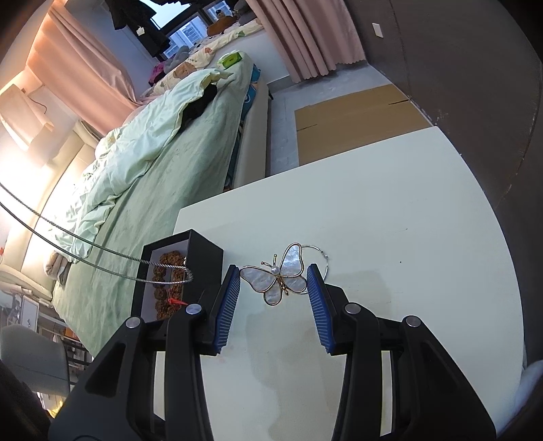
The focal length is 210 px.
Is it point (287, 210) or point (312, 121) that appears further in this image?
point (312, 121)

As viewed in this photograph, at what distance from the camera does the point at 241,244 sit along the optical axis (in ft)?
0.859

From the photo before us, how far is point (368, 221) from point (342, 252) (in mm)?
42

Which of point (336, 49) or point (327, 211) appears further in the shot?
point (336, 49)

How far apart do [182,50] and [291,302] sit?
251.6 cm

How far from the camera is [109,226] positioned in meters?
0.556

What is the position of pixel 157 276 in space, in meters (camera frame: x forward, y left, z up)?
(0.257, 0.163, -0.085)

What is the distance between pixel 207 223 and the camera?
0.315 meters

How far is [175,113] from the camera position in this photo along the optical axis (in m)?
0.628

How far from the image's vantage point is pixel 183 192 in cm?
42.9

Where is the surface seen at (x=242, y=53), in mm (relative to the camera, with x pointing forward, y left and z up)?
(1050, 193, 1077)

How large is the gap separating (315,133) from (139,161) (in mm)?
850

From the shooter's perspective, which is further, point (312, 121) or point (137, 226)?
point (312, 121)

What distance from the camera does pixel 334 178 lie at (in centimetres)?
24.5

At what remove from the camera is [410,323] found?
6.2cm

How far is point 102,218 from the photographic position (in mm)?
682

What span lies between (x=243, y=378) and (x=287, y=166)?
3.064ft
